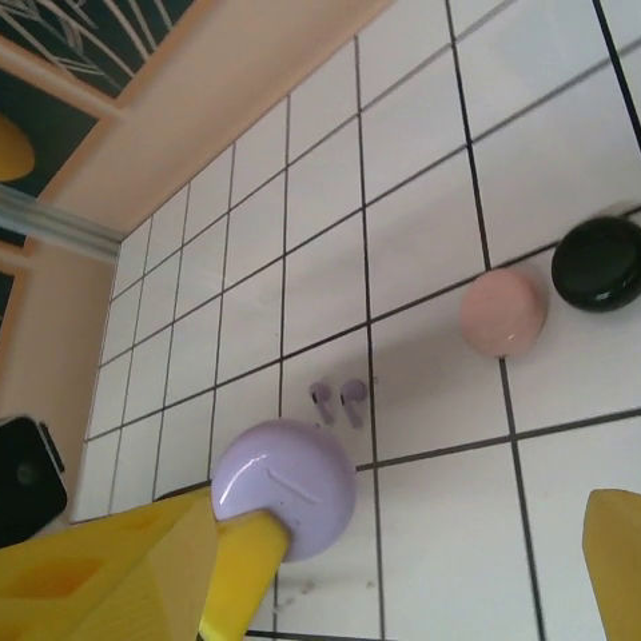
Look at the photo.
- If this photo were turned upside down, which would then appear higher in it: the lilac disc located at x=287, y=468 or the pink disc located at x=504, y=310?
A) the lilac disc
B) the pink disc
- A
- To bring the lid located at x=602, y=266 within the gripper's grasp, should the gripper travel toward the camera image's left side?
A) yes
B) no
- B
- Suppose both were swapped for identical balls at the same spots. Which ball would appear larger, the lilac disc located at x=287, y=468 or the pink disc located at x=504, y=310?
A) the pink disc
B) the lilac disc
- B
- With a barrier placed midway between the pink disc located at x=504, y=310 and the lid located at x=602, y=266, which side of it in the image, left or right, would the arm reach to grab the pink disc located at x=504, y=310?
A) right
B) left
- B
- If the photo were cut along a vertical line running between the pink disc located at x=504, y=310 and the lilac disc located at x=287, y=468, which piece would hold the lilac disc located at x=287, y=468, the right or left one?
A) left
B) right
- A
